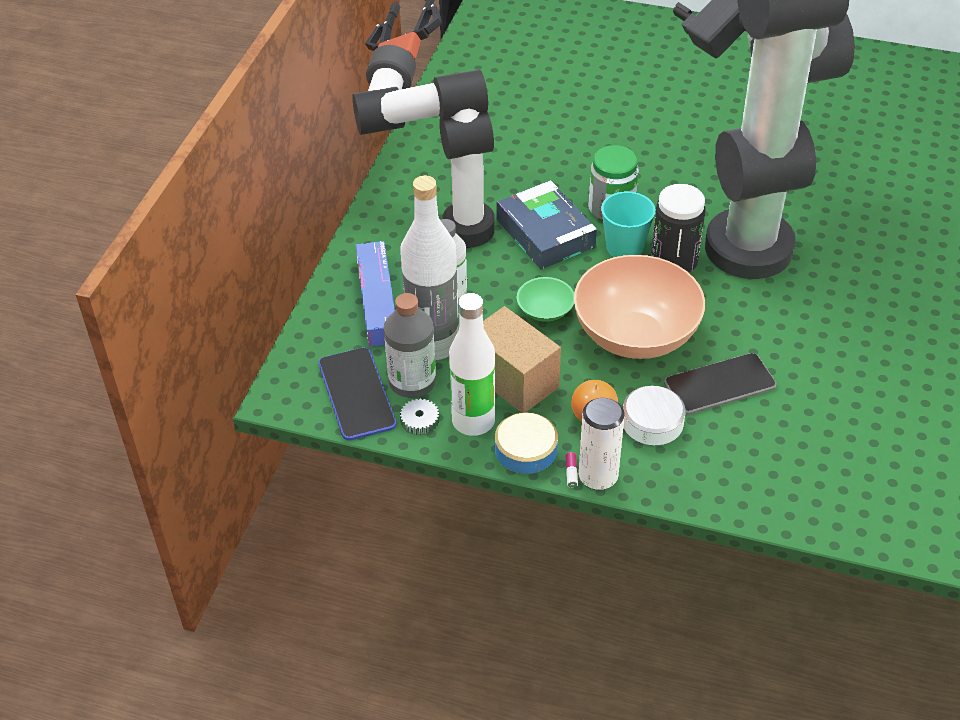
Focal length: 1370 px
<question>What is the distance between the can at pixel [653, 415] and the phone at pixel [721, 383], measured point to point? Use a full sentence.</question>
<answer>A straight line from the can at pixel [653, 415] to the phone at pixel [721, 383] would be 0.13 m long.</answer>
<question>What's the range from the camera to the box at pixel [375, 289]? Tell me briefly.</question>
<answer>The box at pixel [375, 289] sits 2.03 m from the camera.</answer>
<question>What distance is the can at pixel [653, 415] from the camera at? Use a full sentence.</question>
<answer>The can at pixel [653, 415] lies at roughly 1.86 m from the camera.</answer>
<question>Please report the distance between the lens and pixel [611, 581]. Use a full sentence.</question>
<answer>Judging by eye, pixel [611, 581] is 2.47 m from the camera.</answer>
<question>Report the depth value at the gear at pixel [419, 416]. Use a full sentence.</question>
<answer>In this image, the depth of the gear at pixel [419, 416] is roughly 1.91 m.</answer>
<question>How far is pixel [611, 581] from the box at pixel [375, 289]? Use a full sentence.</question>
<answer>As the crow flies, pixel [611, 581] to the box at pixel [375, 289] is 0.77 m.</answer>
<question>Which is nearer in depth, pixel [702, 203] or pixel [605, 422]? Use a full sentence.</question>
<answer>Comparing how far pixel [702, 203] and pixel [605, 422] are from the camera, the nearer is pixel [605, 422].</answer>
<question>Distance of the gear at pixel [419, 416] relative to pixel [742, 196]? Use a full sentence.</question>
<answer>The distance from pixel [742, 196] to the gear at pixel [419, 416] is 0.56 m.</answer>
